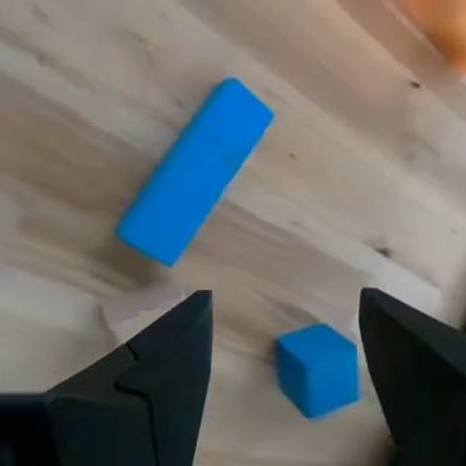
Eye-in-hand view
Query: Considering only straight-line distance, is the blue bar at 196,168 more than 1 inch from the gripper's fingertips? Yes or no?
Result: yes
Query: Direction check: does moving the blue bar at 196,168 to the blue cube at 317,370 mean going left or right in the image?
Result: right
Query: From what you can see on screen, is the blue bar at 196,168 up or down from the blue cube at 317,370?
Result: up
